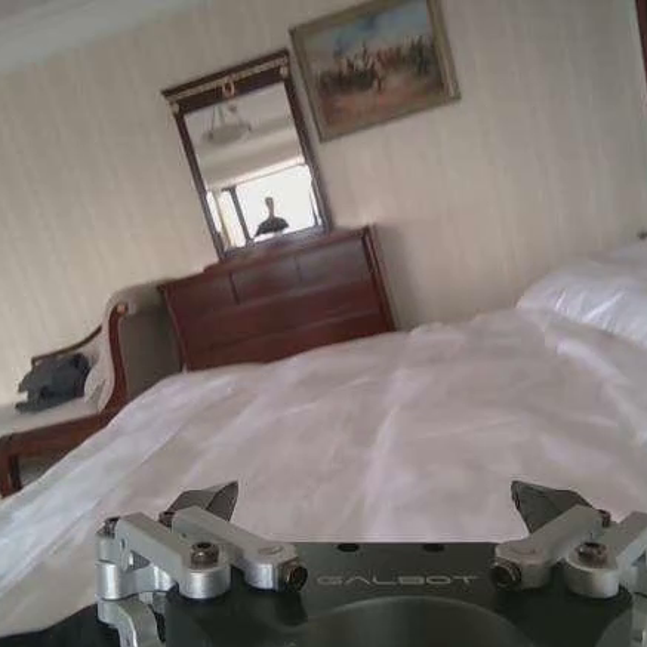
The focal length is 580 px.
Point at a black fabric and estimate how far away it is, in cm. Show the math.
Position in the image: (54, 381)
Opposite edges: (20, 391), (88, 372)
Size in pixels = √((88 - 20)² + (391 - 372)²) = 71 px
Real size ≈ 40.4 cm
Depth = focal length × real size / size in pixels = 580 × 40.4 / 71 = 330.0 cm
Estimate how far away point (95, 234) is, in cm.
345.1
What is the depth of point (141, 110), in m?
3.25
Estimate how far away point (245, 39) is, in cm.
310.5
